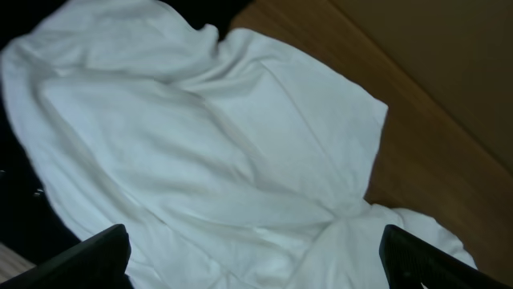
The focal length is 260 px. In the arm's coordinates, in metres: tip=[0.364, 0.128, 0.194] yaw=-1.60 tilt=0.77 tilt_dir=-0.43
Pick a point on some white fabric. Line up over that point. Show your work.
White fabric: pixel (200, 140)
Going straight down, the gripper lands at: (196, 219)
Gap right in the image ~ 0.001 m
Gap up in the image ~ 0.076 m
Image right, in the arm's axes = (cos(yaw), sin(yaw)) = (cos(-1.60), sin(-1.60)) = (-0.029, -1.000)
Image up, in the arm's axes = (-sin(yaw), cos(yaw)) = (1.000, -0.029)
Move = gap right * image right + gap up * image up = 0.001 * (-0.029, -1.000) + 0.076 * (1.000, -0.029) = (0.076, -0.003) m
New position = tip + move = (0.364, 0.128) + (0.076, -0.003) = (0.440, 0.125) m
Length of the move = sqrt(0.076**2 + (-0.003)**2) = 0.076 m
Lined up already (within 0.02 m)? 0.076 >= 0.02, so no
